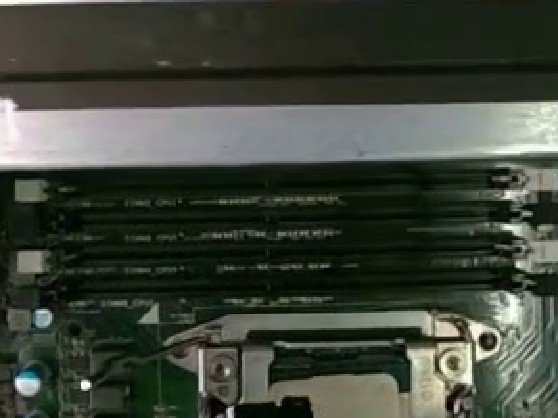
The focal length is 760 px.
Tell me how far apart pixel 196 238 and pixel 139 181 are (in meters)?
0.025

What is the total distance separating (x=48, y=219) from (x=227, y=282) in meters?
0.057

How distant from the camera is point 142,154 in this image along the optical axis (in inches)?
3.32

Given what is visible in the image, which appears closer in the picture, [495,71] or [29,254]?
[495,71]

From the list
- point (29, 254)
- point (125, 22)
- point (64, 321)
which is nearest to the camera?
point (125, 22)

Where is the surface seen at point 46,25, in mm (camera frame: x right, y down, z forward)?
(-26, -20, 81)

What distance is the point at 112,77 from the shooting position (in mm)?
83

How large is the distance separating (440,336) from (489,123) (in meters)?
0.162

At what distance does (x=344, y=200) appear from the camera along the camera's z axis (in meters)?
0.235

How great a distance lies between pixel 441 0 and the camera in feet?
0.277

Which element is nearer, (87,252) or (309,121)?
(309,121)

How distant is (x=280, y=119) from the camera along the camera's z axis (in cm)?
8.5

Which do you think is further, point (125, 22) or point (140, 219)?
point (140, 219)

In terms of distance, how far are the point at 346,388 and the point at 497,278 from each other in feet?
0.186

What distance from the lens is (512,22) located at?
3.35 inches

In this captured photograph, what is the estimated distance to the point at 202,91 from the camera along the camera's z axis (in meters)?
0.084

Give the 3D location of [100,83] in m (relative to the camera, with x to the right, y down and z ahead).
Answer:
(-0.020, -0.014, 0.083)

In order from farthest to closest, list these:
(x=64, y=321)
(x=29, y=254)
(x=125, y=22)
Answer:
(x=64, y=321), (x=29, y=254), (x=125, y=22)

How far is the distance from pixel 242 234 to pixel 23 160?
0.152 metres

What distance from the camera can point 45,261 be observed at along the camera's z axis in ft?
0.702

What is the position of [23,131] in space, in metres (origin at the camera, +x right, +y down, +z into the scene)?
(-0.029, -0.009, 0.083)

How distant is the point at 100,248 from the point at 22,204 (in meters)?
0.028

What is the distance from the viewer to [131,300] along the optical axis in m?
0.233
